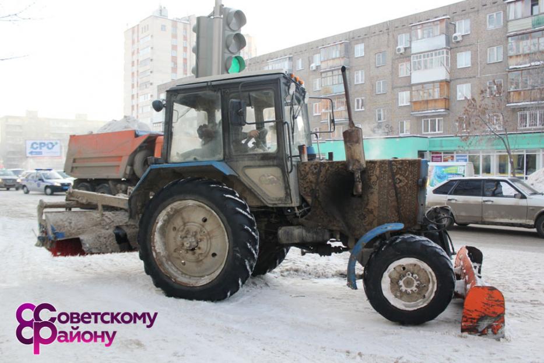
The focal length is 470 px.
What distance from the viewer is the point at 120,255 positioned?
811 centimetres

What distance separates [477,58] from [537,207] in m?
26.4

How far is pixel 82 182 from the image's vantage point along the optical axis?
1694cm

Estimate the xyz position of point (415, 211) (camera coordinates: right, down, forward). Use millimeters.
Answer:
(1570, 329, 5141)

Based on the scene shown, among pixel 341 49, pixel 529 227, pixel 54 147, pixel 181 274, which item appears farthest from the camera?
pixel 54 147

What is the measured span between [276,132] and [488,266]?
4.27 m

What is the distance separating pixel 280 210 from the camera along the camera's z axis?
5.85 meters

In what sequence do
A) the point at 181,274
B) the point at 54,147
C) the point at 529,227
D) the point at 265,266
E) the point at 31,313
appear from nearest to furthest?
the point at 31,313 → the point at 181,274 → the point at 265,266 → the point at 529,227 → the point at 54,147

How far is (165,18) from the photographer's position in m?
78.6

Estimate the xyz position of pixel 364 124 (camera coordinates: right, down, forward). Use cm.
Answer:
(809, -504, 4125)

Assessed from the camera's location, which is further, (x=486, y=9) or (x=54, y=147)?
(x=54, y=147)

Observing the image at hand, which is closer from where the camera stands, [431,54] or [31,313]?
[31,313]

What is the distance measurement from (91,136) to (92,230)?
1111 centimetres

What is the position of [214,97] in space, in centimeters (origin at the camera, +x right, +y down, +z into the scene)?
(-69, -102, 569)

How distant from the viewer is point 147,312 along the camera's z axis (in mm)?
4793

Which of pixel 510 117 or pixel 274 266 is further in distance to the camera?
pixel 510 117

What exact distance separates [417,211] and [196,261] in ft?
8.49

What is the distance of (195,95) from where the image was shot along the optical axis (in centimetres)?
578

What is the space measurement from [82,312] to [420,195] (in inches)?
148

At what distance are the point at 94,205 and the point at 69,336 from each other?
11.5ft

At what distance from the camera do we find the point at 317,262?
293 inches

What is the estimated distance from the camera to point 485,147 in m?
32.4

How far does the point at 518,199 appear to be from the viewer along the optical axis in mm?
11836
